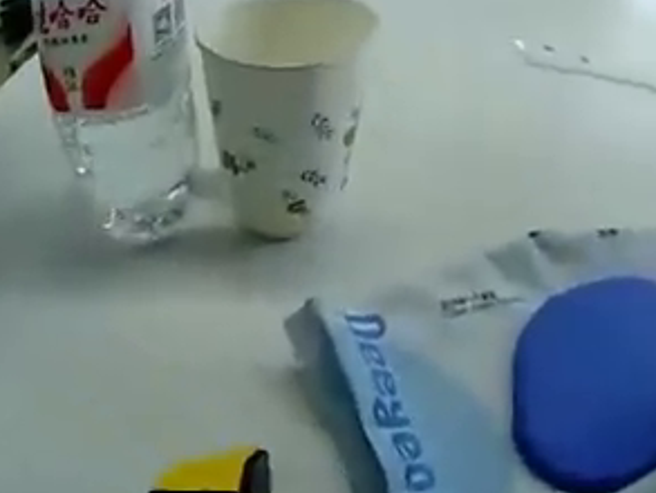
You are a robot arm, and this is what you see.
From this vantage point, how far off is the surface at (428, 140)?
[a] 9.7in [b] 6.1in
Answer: a
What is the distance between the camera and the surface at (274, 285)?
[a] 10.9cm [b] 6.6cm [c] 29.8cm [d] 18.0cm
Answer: d
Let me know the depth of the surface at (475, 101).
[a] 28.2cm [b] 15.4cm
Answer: a
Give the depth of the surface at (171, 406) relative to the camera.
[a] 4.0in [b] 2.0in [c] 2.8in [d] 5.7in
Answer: d
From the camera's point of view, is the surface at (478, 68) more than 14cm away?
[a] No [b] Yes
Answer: b
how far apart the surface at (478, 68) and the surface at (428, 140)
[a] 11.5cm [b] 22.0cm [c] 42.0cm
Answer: a
